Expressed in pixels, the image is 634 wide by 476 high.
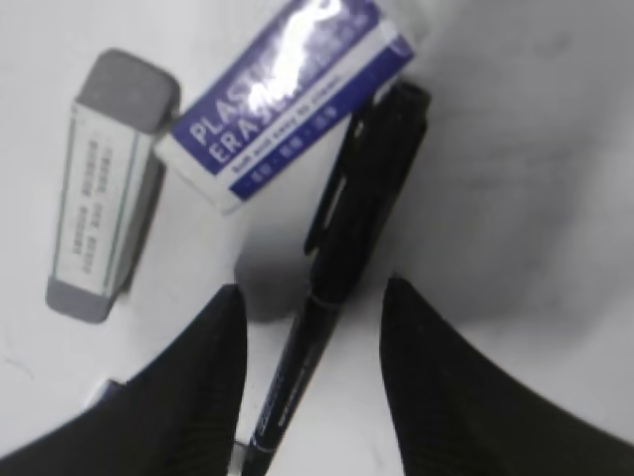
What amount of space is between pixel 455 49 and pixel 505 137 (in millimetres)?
20

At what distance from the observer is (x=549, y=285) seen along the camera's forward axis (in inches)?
4.48

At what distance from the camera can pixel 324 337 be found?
0.412 ft

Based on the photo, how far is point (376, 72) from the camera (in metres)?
0.084

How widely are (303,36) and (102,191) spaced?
0.052 meters

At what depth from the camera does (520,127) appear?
0.305 feet

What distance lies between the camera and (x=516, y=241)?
10.8 cm

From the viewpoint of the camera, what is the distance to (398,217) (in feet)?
0.351

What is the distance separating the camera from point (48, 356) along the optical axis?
0.145 m

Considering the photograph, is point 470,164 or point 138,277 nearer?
point 470,164

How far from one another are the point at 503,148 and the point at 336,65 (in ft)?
0.122

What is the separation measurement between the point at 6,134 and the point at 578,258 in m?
0.126

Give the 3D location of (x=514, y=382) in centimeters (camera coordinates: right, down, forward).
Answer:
(3.1, 2.3, 7.9)

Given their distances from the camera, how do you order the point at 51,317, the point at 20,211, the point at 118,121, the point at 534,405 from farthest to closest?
1. the point at 51,317
2. the point at 20,211
3. the point at 118,121
4. the point at 534,405

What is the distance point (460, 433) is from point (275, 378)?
3.10 inches

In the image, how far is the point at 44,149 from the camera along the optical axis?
105 millimetres

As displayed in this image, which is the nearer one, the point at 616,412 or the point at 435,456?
the point at 435,456

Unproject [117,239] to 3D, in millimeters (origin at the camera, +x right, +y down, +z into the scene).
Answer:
(-44, 0, 109)

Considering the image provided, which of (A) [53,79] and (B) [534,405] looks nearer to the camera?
(B) [534,405]

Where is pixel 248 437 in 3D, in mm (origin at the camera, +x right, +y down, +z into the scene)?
(-22, 64, 160)

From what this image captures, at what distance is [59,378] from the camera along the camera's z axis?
0.151 m

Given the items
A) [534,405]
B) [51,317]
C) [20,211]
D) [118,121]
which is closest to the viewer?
[534,405]

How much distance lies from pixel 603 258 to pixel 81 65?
116 millimetres
